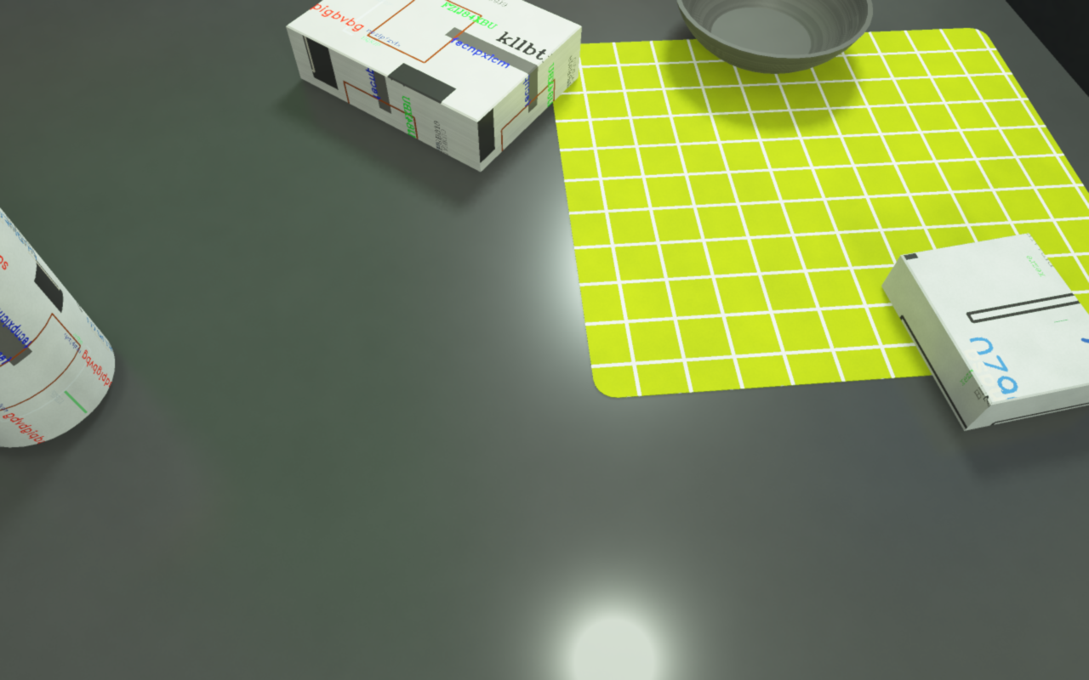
Input: What's the range from the camera to the box at pixel [994, 329]?
Options: 59.4 cm | 21.9 cm | 36.1 cm
Output: 36.1 cm
Input: the depth at the bowl at pixel [776, 31]?
Options: 174.3 cm | 51.6 cm | 94.9 cm
Output: 51.6 cm
Input: Depth of the spot at [1051, 288] from the viewer?
Options: 74.8 cm | 37.5 cm
Output: 37.5 cm
Input: The spot at [62, 469] and the spot at [1039, 34]: which is further from the camera?
Options: the spot at [62, 469] | the spot at [1039, 34]
Output: the spot at [1039, 34]
